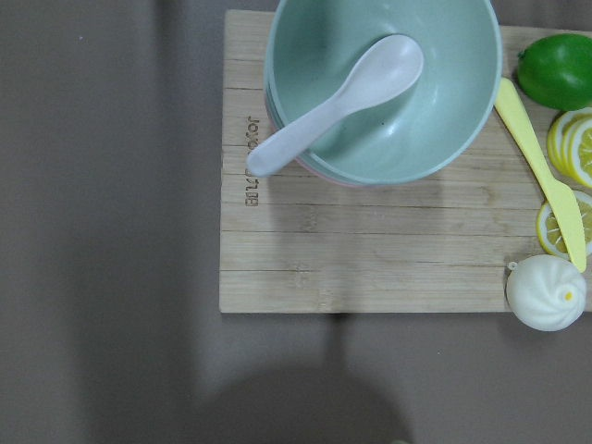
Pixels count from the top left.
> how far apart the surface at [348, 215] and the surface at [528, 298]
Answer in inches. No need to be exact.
6 inches
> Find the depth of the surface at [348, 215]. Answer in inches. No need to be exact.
13 inches
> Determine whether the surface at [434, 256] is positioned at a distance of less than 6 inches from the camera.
no
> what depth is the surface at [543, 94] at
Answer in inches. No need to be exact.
13 inches
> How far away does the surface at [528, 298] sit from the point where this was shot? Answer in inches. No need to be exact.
13 inches
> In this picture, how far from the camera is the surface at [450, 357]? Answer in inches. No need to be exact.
14 inches
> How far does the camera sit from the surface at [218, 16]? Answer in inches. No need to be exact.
14 inches
